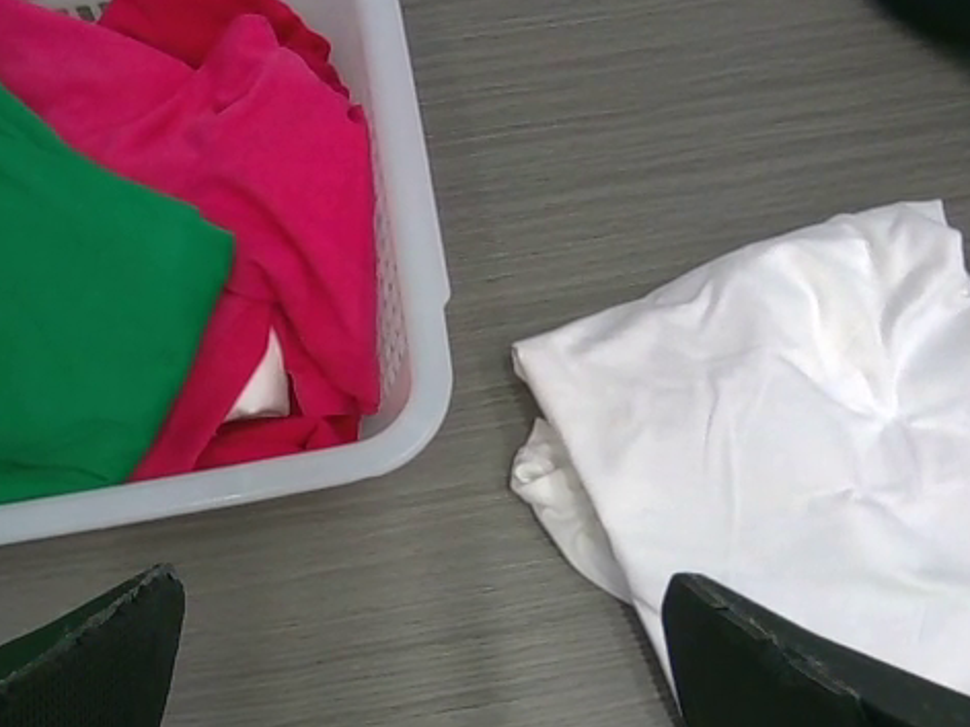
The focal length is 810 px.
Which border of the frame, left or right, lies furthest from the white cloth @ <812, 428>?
left

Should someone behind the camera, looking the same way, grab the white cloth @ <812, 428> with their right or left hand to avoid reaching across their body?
right

